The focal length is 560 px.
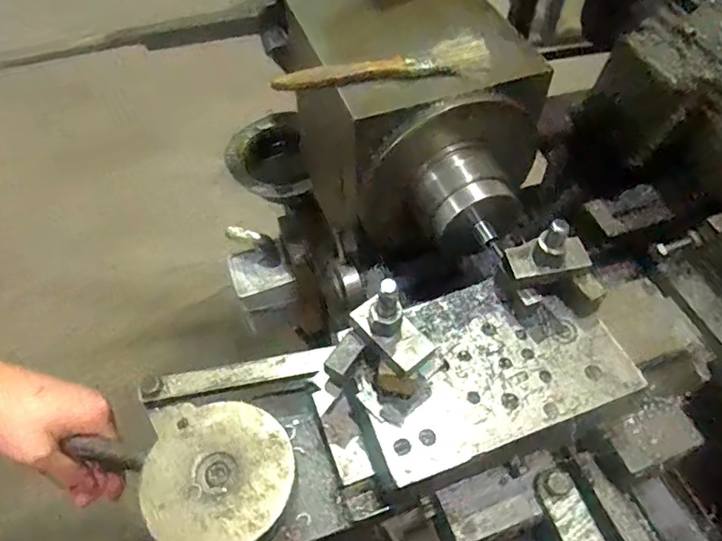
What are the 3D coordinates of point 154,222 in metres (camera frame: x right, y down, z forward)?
(-0.690, -0.159, 1.865)

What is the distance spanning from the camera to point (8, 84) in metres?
1.681

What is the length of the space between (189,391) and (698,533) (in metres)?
0.364

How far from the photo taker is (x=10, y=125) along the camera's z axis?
5.828 ft

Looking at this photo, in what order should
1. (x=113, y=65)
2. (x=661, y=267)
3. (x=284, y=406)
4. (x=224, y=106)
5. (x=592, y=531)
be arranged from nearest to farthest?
(x=592, y=531), (x=284, y=406), (x=661, y=267), (x=113, y=65), (x=224, y=106)

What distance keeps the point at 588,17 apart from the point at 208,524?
70.6 centimetres

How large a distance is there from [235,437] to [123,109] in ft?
5.488

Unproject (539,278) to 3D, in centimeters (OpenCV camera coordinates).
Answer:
(12.1, 0.6, 37.9)

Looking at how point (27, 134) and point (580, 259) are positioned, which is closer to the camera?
point (580, 259)

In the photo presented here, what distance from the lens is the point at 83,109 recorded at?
1762mm

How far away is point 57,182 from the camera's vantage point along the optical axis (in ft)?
6.320

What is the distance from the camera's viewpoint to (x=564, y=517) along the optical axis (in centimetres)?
36.7

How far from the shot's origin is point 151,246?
5.995ft

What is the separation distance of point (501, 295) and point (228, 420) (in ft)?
0.708

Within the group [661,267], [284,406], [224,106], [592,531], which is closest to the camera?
[592,531]

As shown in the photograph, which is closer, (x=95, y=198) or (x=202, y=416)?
(x=202, y=416)

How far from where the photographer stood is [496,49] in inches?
16.22

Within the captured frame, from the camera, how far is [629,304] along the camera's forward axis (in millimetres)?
451

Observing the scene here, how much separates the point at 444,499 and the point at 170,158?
1.756 meters

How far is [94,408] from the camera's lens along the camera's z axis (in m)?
0.407

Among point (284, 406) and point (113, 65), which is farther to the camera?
point (113, 65)

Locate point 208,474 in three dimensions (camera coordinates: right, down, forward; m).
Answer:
(-0.101, 0.135, 0.371)

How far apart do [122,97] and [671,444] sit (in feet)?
5.903
